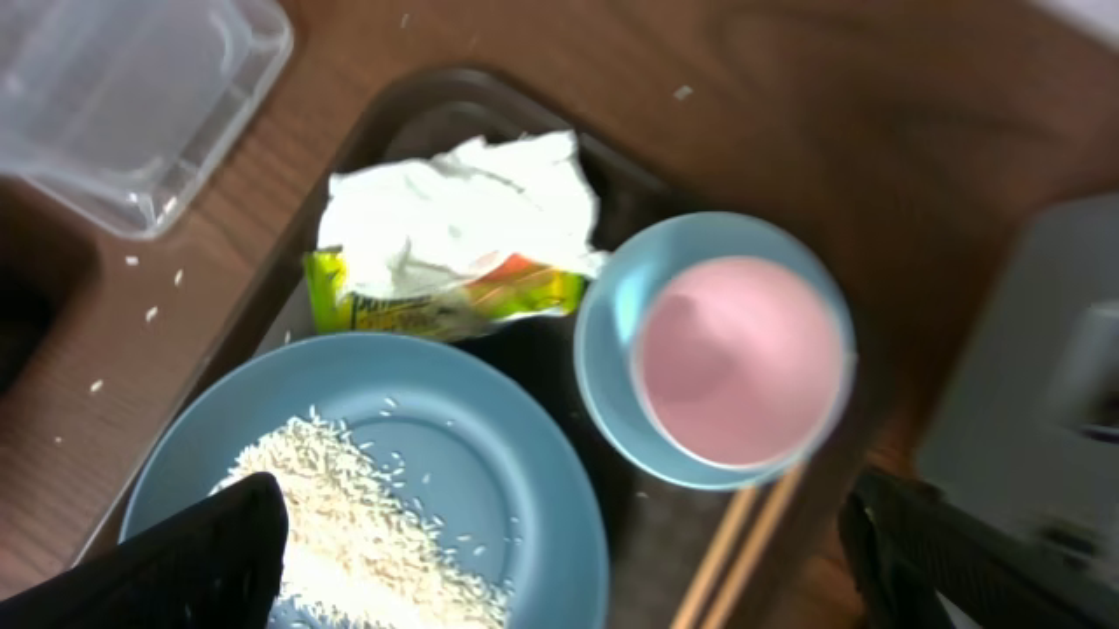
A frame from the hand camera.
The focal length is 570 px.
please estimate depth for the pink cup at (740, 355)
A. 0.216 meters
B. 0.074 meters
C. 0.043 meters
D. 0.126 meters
A.
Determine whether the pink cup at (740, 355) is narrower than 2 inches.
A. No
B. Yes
A.
